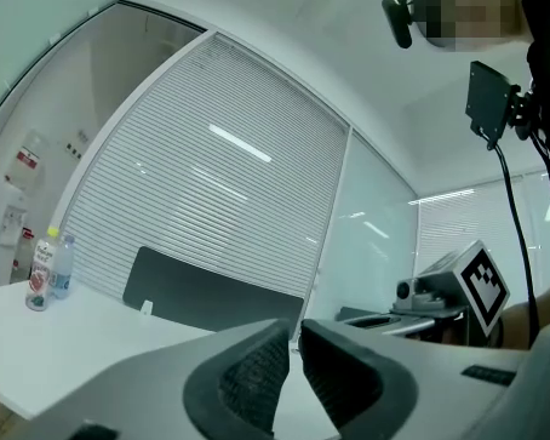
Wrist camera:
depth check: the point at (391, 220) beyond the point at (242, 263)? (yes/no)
Yes
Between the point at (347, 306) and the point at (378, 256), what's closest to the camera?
point at (347, 306)
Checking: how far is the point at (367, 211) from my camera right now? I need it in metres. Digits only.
1.29
